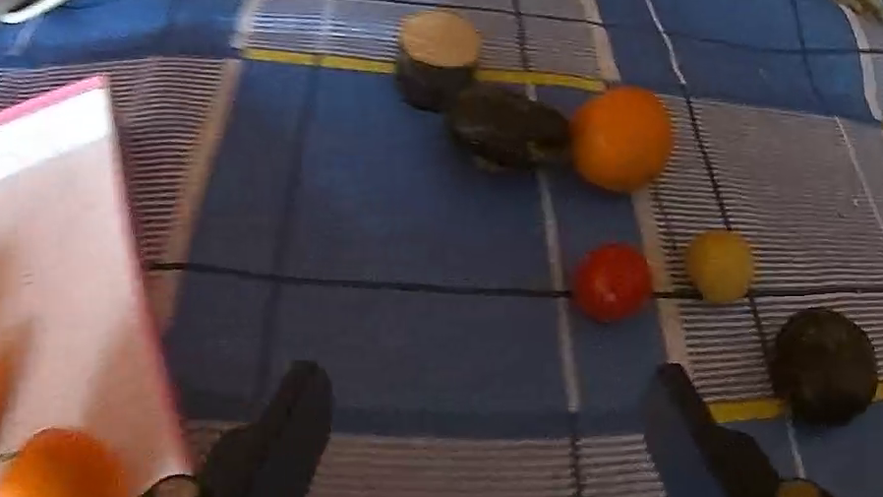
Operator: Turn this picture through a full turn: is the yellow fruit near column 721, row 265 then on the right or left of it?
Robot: right
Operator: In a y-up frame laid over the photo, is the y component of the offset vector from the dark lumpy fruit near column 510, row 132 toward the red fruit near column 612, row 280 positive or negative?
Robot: negative
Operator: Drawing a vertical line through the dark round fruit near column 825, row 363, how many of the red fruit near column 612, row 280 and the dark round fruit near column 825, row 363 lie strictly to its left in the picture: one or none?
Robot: one
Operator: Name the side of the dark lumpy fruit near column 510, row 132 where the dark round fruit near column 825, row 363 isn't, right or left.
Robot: left
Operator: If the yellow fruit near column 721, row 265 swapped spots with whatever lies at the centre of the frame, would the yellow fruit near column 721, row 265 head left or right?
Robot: left
